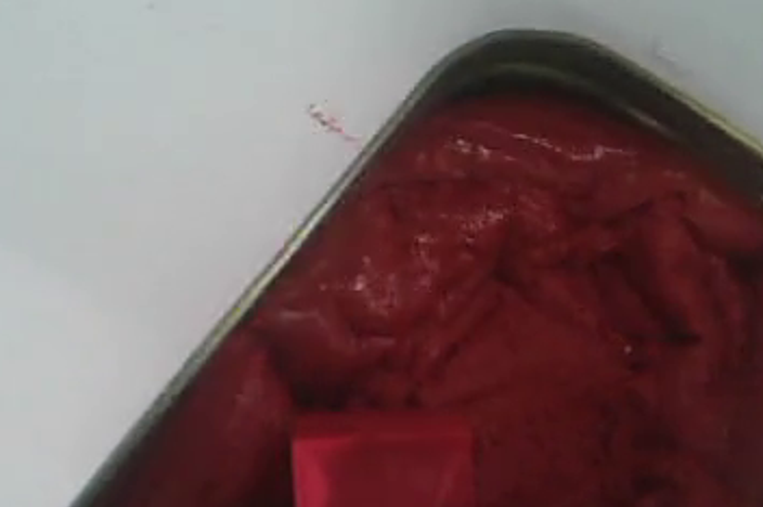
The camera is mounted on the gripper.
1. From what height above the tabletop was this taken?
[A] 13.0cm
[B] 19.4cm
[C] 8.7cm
B
